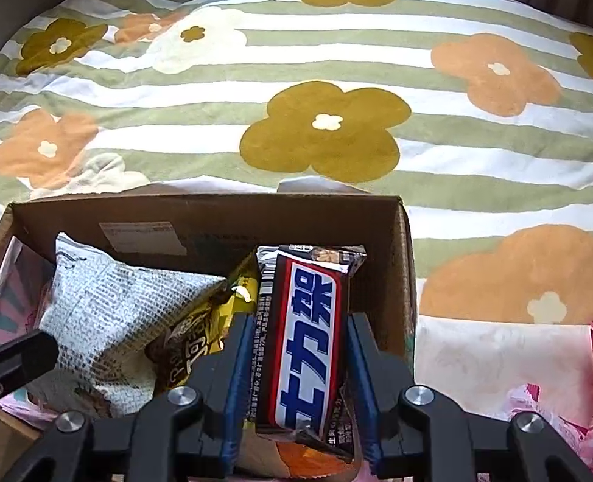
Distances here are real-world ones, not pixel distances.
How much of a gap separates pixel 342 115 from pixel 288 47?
0.27 m

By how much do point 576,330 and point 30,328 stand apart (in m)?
0.46

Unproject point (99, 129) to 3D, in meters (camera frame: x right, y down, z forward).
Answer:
(-0.430, -0.239, 0.712)

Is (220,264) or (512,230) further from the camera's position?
(512,230)

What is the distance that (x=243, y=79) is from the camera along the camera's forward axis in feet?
2.35

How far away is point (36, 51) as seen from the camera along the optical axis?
825 mm

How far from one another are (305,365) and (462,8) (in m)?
0.97

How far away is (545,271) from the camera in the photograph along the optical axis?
373 millimetres

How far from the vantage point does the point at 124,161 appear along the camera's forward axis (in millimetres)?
642

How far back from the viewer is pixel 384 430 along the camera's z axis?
0.238ft

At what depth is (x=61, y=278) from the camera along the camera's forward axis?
0.17 meters

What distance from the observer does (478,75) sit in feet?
2.07

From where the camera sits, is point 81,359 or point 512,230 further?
point 512,230

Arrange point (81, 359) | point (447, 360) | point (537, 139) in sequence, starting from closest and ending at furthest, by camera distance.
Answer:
point (81, 359), point (447, 360), point (537, 139)

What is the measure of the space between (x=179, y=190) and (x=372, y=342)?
16.9 cm

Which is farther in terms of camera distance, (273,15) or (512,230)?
(273,15)

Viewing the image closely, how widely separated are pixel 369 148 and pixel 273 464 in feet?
1.63

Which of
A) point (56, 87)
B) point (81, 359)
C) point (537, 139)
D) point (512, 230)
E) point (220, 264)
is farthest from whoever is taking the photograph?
point (56, 87)

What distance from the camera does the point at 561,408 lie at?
20.1cm

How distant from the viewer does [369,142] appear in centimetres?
58.4

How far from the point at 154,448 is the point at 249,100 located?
0.69 m

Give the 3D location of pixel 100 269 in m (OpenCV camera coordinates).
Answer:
(-0.101, 0.015, 0.174)

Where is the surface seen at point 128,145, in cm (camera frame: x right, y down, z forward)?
(-32.9, -18.6, 66.7)
